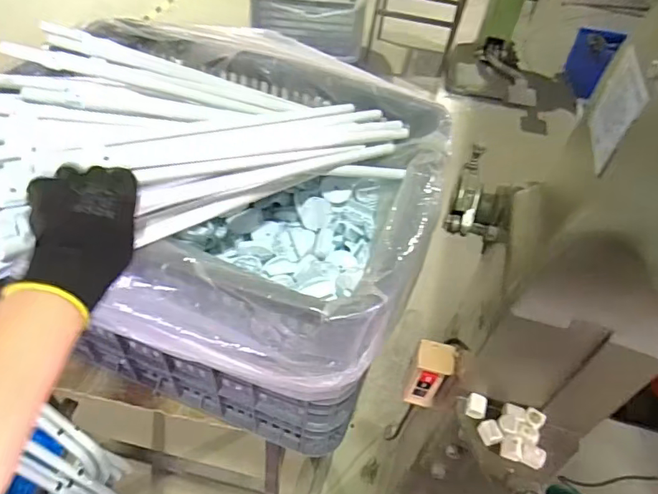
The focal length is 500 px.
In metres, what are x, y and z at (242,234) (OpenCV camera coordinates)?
(-0.124, -0.018, 0.713)

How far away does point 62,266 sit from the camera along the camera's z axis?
37.8 centimetres

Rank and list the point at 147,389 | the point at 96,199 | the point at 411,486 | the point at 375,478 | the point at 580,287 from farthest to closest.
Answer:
the point at 375,478
the point at 411,486
the point at 147,389
the point at 580,287
the point at 96,199

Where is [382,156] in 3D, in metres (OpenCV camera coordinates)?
(0.081, -0.136, 0.750)

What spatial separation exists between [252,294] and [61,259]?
0.551 ft

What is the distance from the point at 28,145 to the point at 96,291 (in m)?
0.233

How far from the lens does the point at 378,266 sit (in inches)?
20.24

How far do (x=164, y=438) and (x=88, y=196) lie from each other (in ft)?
4.145

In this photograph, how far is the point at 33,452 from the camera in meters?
0.823

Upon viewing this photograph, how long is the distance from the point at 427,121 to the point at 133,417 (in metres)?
1.275

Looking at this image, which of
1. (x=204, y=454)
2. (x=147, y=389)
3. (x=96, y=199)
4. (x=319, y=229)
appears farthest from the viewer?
(x=204, y=454)

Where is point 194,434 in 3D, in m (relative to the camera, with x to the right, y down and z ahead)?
(-0.411, 0.570, 1.510)

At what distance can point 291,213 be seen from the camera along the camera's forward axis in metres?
0.768

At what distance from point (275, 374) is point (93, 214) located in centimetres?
27.8

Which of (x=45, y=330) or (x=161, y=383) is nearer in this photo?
(x=45, y=330)

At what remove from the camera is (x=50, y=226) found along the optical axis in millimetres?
390

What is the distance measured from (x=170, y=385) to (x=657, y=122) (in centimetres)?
74.9

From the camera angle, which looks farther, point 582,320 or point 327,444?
point 327,444

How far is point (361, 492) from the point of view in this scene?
1.303m

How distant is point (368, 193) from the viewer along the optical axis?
75.8 centimetres

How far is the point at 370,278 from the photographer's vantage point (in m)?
0.509

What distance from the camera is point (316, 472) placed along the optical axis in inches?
55.62

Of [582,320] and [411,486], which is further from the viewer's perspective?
[411,486]
